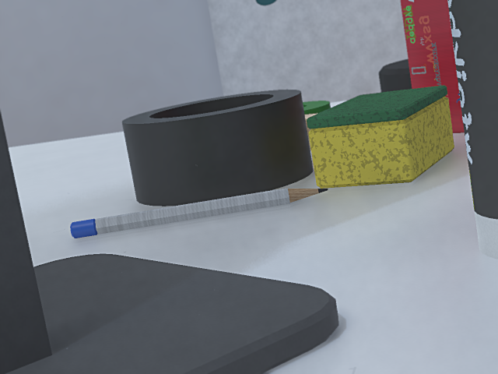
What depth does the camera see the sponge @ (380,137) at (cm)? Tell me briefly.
The distance from the camera to the sponge @ (380,137) is 50.7cm.

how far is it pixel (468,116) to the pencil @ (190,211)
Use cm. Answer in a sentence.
The vector from pixel (468,116) to the pencil @ (190,211) has a length of 19.2cm.

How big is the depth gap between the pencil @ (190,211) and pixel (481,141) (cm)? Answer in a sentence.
Subtracting the depth of pixel (481,141) from that of the pencil @ (190,211) gives 15.9cm.

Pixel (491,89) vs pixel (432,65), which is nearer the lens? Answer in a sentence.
The nearer to the camera, of pixel (491,89) and pixel (432,65), is pixel (491,89).

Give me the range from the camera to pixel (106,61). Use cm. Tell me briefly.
Along the camera's viewing axis, pixel (106,61) is 397.2cm out.

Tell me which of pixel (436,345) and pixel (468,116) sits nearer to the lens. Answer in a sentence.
In this photo, of pixel (436,345) and pixel (468,116), the one closer to the camera is pixel (436,345).

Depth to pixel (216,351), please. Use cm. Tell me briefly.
The estimated depth of pixel (216,351) from the camera is 27.3cm.

